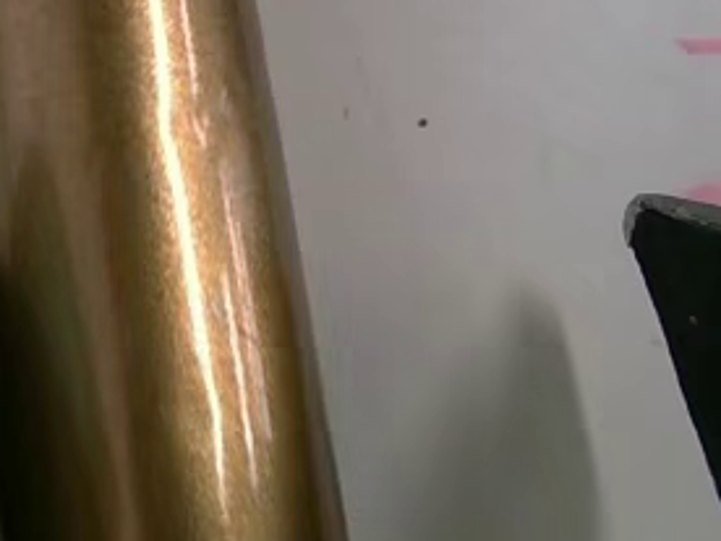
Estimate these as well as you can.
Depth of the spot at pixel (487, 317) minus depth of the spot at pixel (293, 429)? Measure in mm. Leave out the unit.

35

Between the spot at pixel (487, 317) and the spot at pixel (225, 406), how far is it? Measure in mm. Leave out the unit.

46

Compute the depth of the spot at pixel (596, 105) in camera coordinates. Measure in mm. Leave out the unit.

131

